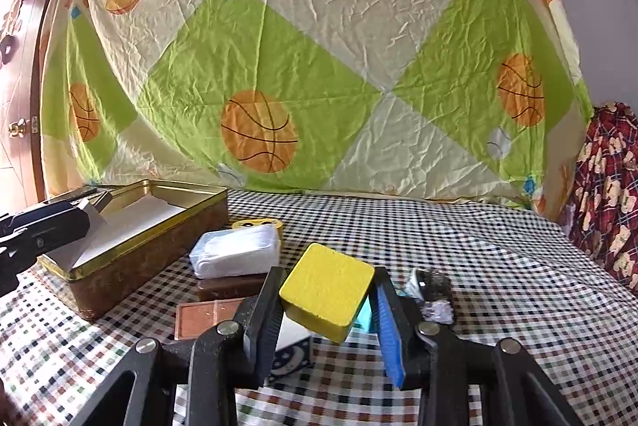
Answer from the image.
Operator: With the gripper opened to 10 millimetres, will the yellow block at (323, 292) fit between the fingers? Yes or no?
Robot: no
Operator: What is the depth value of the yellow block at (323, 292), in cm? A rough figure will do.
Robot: About 10 centimetres.
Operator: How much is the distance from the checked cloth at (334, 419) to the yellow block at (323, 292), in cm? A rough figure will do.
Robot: My estimate is 10 centimetres.
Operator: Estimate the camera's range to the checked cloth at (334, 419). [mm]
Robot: 126 millimetres.
